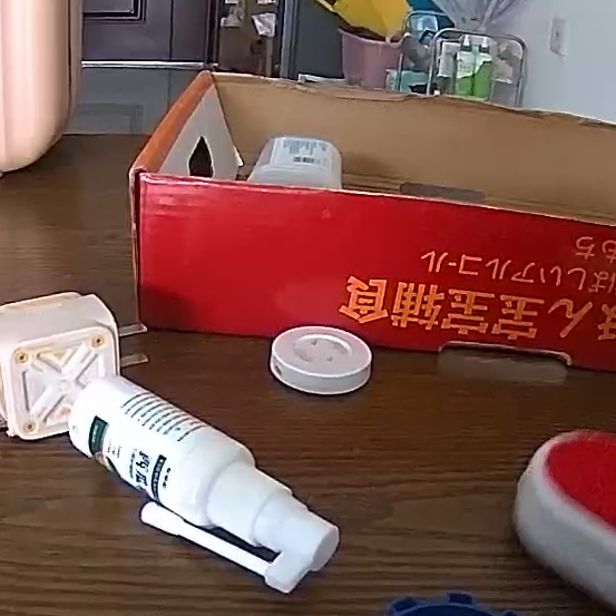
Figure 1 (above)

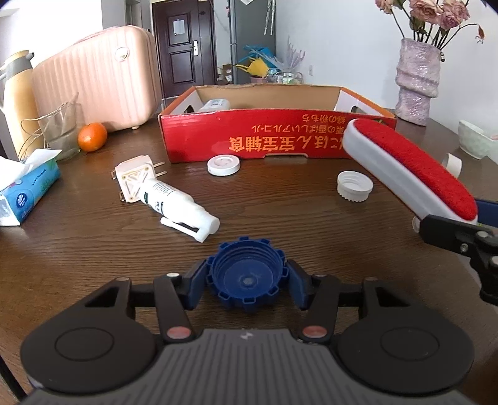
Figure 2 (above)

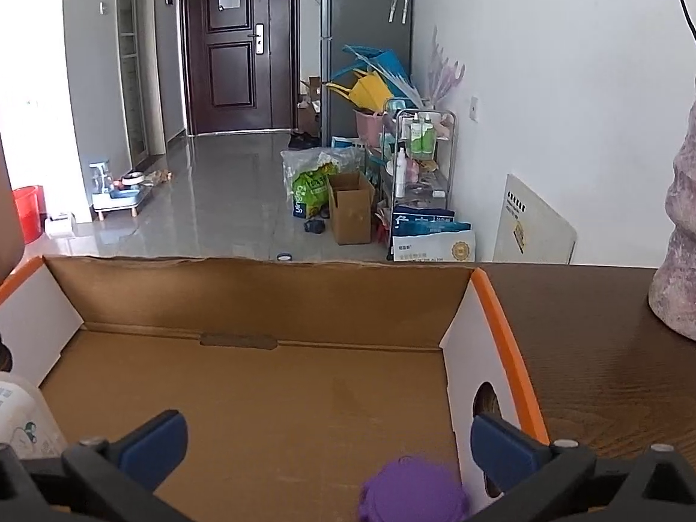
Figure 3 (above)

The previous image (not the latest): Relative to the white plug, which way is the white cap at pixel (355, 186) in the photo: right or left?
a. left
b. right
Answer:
b
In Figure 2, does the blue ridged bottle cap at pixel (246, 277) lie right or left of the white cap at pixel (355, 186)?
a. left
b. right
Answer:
a
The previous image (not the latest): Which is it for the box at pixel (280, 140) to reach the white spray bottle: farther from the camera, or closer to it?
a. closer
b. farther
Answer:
a
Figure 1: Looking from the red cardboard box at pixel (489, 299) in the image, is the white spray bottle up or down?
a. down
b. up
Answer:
a
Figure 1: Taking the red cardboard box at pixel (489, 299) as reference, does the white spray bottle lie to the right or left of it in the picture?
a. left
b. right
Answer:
a
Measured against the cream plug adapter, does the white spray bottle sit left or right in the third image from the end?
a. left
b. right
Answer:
b
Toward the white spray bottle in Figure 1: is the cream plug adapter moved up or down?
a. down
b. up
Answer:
a
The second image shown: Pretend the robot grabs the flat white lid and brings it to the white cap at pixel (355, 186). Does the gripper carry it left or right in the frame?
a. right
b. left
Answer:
a
